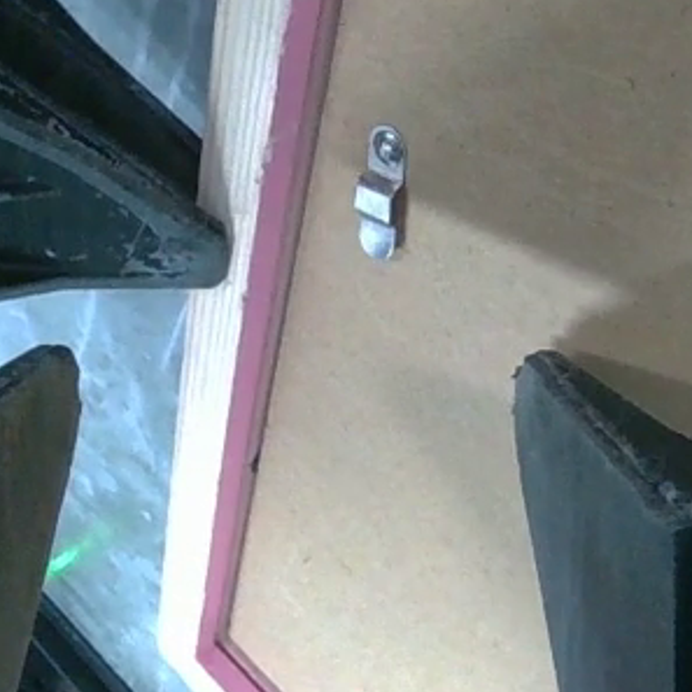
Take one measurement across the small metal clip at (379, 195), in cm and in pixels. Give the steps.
True span ~ 2.3 cm
Endpoints: (379, 126), (379, 259)
Span in the image = 259 - 126 = 133 px
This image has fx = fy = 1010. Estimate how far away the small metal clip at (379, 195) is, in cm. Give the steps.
Depth = focal length * true span / span in the image = 1010 * 2.3 / 133 = 17.5 cm
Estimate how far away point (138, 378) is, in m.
0.279
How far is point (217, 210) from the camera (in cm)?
18.5
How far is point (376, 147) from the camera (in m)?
0.163
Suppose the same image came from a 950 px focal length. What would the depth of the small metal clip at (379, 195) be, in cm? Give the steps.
Depth = focal length * true span / span in the image = 950 * 2.3 / 133 = 16.4 cm
